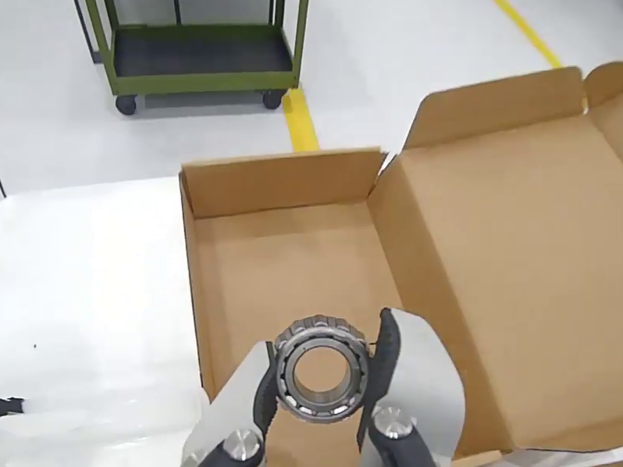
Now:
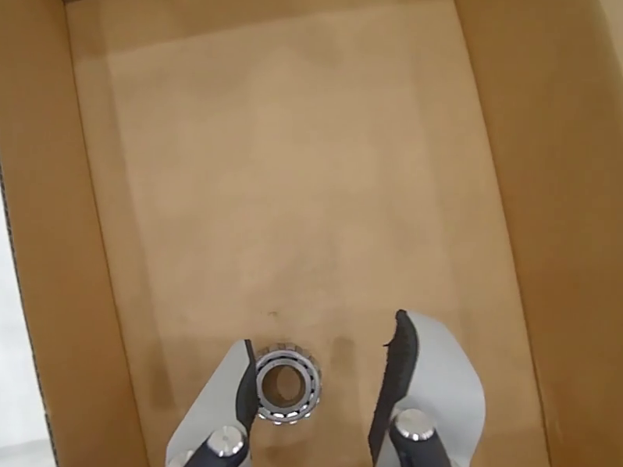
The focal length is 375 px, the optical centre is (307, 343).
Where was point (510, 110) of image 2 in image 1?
[401, 269]
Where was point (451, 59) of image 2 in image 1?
[375, 249]
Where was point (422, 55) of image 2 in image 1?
[361, 248]
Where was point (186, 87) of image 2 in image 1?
[251, 259]
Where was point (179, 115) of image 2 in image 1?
[247, 270]
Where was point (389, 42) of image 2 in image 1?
[346, 243]
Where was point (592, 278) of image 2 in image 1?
[442, 335]
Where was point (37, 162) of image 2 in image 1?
[192, 283]
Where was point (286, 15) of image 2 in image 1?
[298, 231]
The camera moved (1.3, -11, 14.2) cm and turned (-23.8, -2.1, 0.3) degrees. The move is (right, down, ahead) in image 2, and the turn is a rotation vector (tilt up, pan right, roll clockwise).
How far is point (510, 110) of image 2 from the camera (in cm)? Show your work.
Same point in image 1: (401, 269)
Lens distortion: too large to triangulate
Depth by eye ≈ 16.3 cm
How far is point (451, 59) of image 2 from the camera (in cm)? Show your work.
Same point in image 1: (375, 249)
Lens distortion: too large to triangulate
Depth by eye ≈ 17.8 cm
